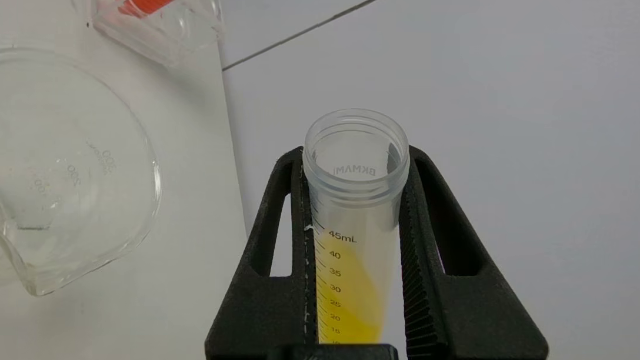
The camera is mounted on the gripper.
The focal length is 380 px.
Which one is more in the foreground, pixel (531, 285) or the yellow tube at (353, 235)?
yellow tube at (353, 235)

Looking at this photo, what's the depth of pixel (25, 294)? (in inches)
7.9

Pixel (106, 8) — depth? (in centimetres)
29.7

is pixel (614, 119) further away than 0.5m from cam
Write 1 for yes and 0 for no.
0

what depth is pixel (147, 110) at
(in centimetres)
32.4

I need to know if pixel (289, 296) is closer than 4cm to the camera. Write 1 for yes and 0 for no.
0

